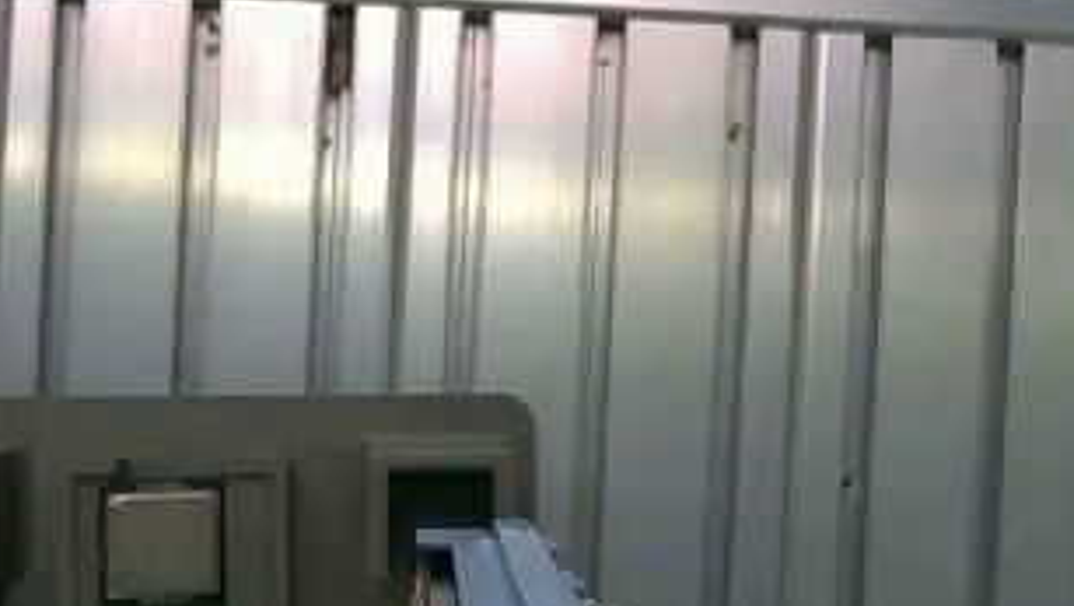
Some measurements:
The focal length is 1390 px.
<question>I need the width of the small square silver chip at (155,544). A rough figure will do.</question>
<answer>Around 33 millimetres, I'd say.</answer>
